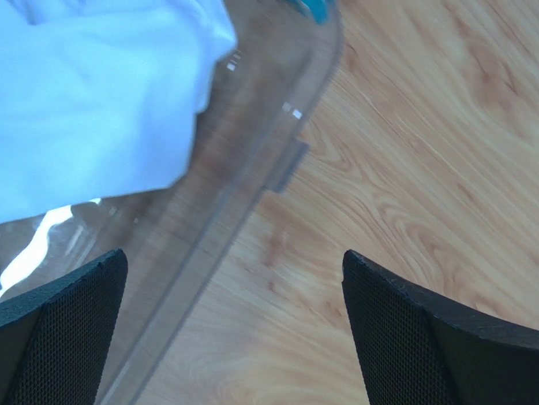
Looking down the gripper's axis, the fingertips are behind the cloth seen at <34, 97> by 4.6 in.
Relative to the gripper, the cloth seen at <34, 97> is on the left.
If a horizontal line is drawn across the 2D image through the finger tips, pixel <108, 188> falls above it.
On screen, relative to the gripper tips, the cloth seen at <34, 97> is higher.
